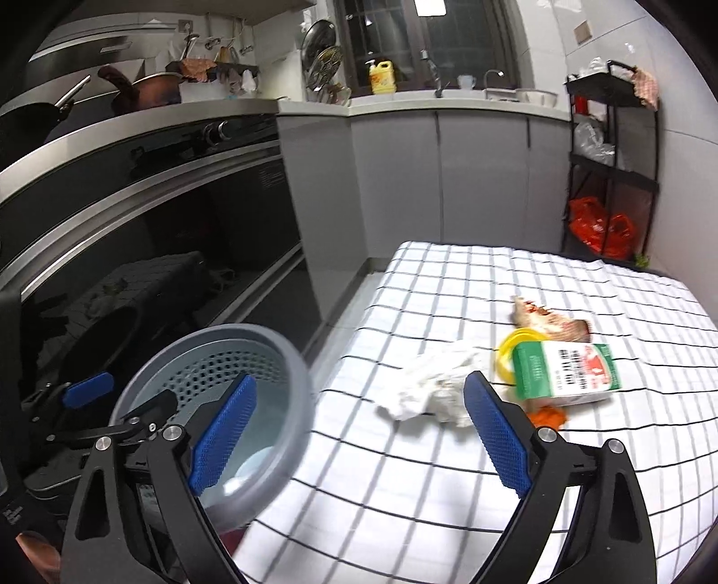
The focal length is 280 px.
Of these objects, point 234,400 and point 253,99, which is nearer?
point 234,400

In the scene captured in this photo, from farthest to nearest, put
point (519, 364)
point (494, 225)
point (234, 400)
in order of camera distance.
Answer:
1. point (494, 225)
2. point (519, 364)
3. point (234, 400)

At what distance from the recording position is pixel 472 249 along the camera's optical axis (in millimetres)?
470

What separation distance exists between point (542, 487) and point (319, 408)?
0.216 m

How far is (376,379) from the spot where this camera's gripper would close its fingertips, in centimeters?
13.8

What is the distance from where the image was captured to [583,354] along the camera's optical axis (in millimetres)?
186

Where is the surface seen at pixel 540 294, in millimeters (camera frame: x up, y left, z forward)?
(17, -257, 334)

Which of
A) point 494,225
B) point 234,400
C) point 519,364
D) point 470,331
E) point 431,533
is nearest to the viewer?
point 234,400

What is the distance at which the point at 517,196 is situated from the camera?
0.891 metres

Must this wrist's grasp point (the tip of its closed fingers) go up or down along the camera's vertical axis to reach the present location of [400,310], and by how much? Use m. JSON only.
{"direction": "up", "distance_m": 0.032}

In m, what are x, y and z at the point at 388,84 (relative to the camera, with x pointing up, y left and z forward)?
(1.298, -0.163, 1.221)

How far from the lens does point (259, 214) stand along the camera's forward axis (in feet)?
1.879

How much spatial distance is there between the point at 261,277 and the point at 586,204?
3.267 ft

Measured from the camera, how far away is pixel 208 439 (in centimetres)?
6.7

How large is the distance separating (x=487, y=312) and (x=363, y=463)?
235mm

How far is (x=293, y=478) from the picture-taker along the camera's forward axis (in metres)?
0.183

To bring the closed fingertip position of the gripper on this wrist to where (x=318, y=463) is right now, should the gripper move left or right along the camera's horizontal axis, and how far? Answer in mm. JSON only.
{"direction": "left", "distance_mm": 35}

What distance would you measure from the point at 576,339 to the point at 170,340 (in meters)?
0.580

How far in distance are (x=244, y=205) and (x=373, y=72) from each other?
138.6 centimetres

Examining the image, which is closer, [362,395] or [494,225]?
[362,395]

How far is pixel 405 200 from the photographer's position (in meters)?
1.077

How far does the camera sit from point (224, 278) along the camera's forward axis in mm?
497

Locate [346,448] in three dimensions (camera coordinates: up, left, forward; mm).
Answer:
(-115, 11, 204)

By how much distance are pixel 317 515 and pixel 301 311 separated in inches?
26.17

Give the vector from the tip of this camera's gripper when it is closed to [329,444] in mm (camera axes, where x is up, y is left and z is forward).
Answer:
(-77, 27, 78)

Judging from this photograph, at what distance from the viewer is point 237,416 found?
9.0 cm

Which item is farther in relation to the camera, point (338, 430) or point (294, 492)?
point (338, 430)
